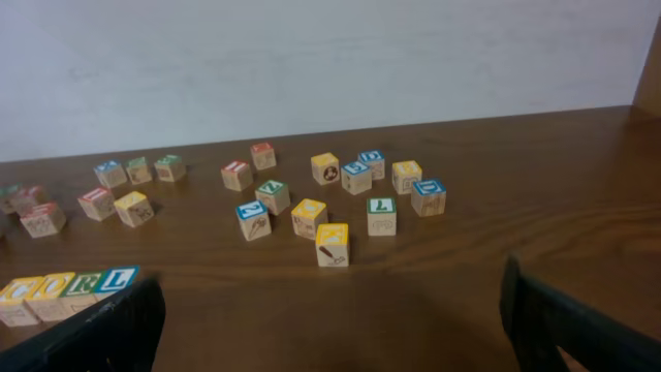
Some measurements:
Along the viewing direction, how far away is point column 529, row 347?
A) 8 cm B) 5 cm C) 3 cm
A
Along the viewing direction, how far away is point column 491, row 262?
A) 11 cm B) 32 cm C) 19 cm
B
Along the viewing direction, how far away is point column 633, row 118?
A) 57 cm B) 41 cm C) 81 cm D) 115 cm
A
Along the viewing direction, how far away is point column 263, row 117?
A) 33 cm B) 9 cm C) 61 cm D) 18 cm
C
